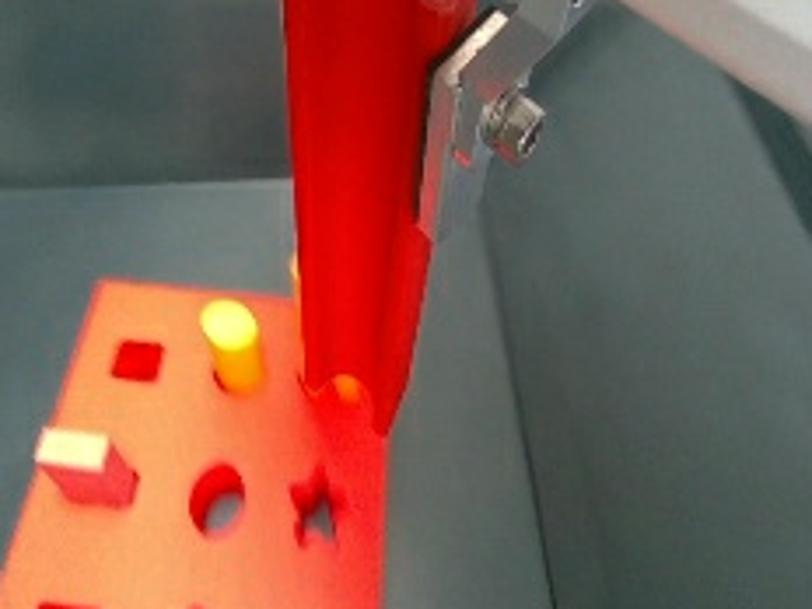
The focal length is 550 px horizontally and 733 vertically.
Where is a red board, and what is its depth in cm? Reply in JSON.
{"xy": [162, 593], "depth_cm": 32.6}
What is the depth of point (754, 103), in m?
0.362
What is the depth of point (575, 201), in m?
0.447
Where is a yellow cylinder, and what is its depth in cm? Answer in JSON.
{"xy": [232, 330], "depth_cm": 35.3}
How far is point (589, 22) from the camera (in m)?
0.491
